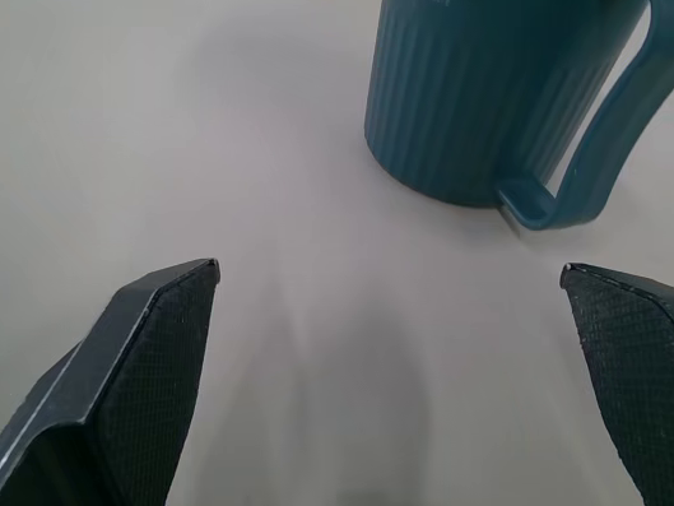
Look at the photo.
How far away does the mug at (x=502, y=86) sit from the point where this was shot? Report lengths in inches. A rough figure will do. Return JSON.
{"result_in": 6}
How far away does the surface at (x=534, y=173) sit from the point where this was shot? Report lengths in inches. A rough figure will do. Return JSON.
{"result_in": 7}
How far away does the surface at (x=603, y=330) sit from the point where this was shot? Report lengths in inches. A rough figure will do. Return JSON.
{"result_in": 3}
How far away does the surface at (x=617, y=103) sit from the point where this was shot? Report lengths in inches. A rough figure will do. Return JSON.
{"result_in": 5}
How far away does the surface at (x=516, y=63) sit from the point where this was shot? Report lengths in inches. A rough figure will do. Return JSON.
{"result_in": 6}
